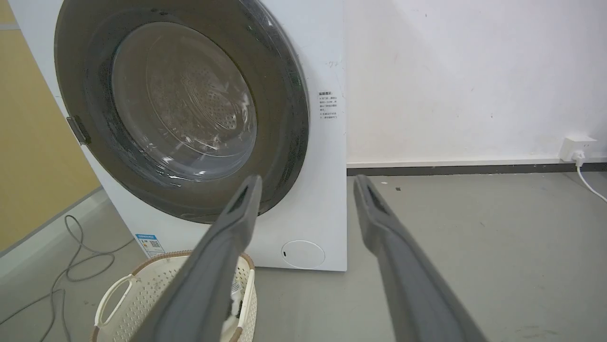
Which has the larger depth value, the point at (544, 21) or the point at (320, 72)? The point at (544, 21) is further.
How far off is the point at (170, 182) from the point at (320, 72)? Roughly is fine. Roughly 40 cm in a straight line.
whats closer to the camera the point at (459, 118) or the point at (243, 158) The point at (243, 158).
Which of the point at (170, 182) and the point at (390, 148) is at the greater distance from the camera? Looks like the point at (390, 148).
